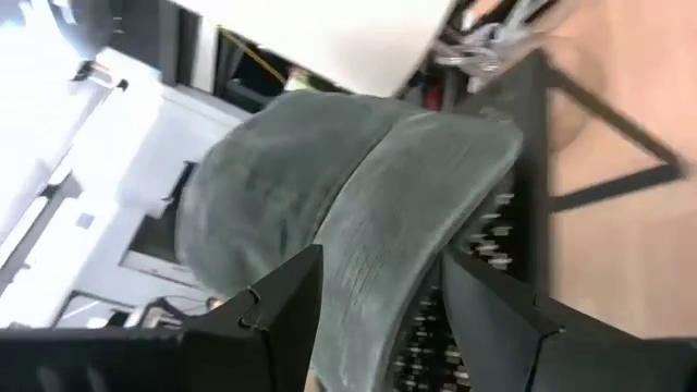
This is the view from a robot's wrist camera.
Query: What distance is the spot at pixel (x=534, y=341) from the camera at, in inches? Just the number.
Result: 2.3
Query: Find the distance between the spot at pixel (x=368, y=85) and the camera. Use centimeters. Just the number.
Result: 31.3
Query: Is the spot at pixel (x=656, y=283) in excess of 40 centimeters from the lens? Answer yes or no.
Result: no
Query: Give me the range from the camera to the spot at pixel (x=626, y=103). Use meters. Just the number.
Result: 0.299
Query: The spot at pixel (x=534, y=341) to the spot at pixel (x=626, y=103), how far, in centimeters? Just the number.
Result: 33.4
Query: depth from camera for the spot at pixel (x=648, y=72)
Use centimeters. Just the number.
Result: 29.2
